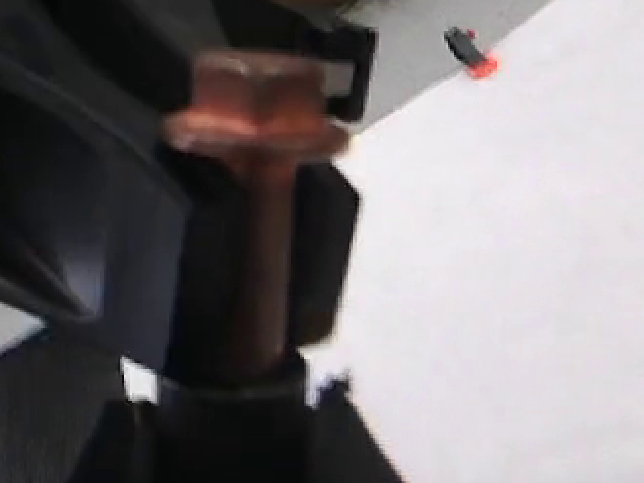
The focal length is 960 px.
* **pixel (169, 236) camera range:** 9.5 cm.
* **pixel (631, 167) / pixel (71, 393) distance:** 36.6 cm.
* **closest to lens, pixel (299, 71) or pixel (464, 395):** Pixel (299, 71).
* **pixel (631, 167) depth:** 52.6 cm.
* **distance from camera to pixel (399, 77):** 231.1 cm.
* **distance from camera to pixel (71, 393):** 62.5 cm.
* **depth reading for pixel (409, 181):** 60.8 cm.
